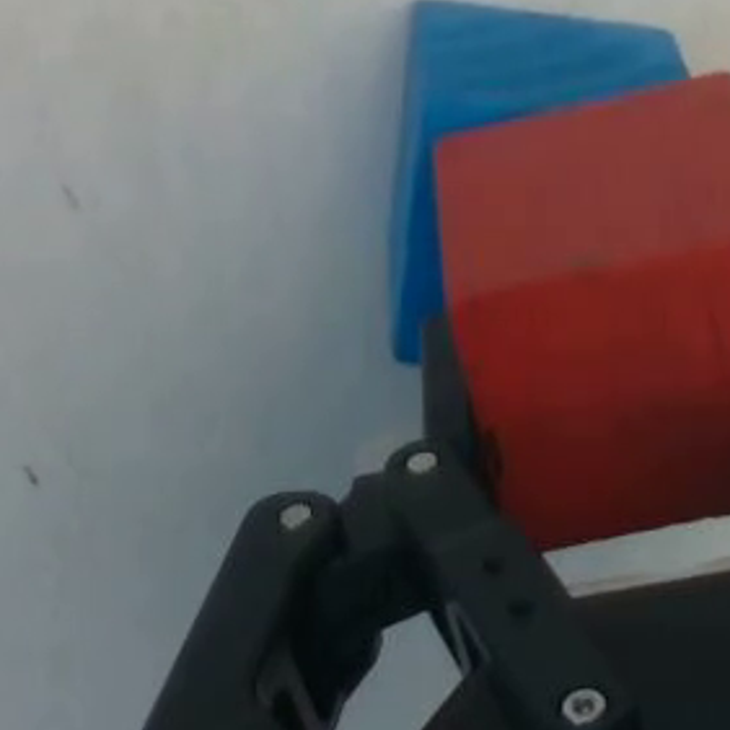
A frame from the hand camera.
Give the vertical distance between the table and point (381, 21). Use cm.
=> 0 cm
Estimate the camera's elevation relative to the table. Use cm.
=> 30 cm
